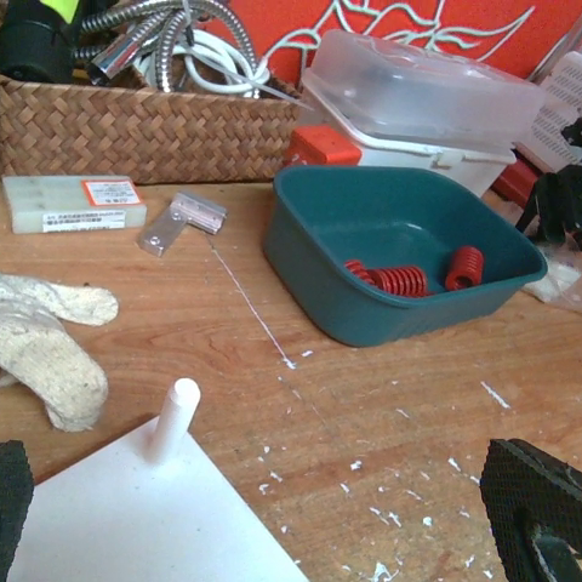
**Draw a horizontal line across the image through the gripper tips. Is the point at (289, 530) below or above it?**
below

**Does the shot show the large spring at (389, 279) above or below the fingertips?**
above

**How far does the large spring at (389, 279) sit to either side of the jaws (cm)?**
10.8 centimetres to the right

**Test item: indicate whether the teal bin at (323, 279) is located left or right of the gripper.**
right

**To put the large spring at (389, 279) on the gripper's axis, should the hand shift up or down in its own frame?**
down

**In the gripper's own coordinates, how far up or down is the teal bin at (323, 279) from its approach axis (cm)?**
5.9 centimetres down

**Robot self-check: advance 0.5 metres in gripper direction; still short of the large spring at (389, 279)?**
no

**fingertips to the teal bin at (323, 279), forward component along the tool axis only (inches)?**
9.0 inches

